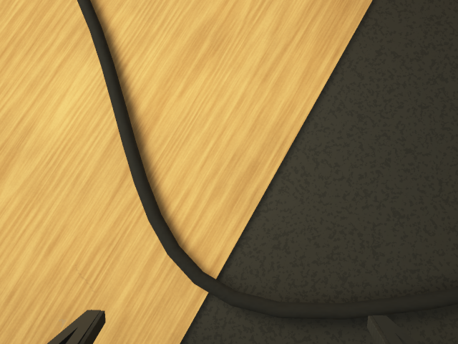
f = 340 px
<question>The point at 60,197 — how far ahead of the fingertips along the approach axis?
[a] 2.6 cm
[b] 4.5 cm</question>
<answer>[b]</answer>
<question>From the wrist camera, does the point at 190,161 show up left or right of the gripper?
[a] left
[b] right</question>
<answer>[a]</answer>
<question>Follow the gripper's pointing line: does it get within 4 cm of the point at 60,197?
[a] Yes
[b] No</question>
<answer>[b]</answer>
<question>Sideways move to line up with the point at 414,158, please.
[a] left 7.8 cm
[b] right 7.8 cm</question>
<answer>[b]</answer>
<question>How far must the end effector move forward until its tips are level with the point at 414,158?
[a] 4.6 cm
[b] 0.6 cm
[c] 1.2 cm
[d] 2.3 cm</question>
<answer>[a]</answer>
<question>What up/down adjustment of the end effector, in its own frame, centers it on the point at 190,161?
[a] down 4.5 cm
[b] up 4.5 cm</question>
<answer>[b]</answer>
<question>Please tell me the depth of the point at 190,161 as seen from the camera.
[a] 8.2 cm
[b] 15.1 cm
[c] 4.4 cm
[d] 2.4 cm</question>
<answer>[b]</answer>
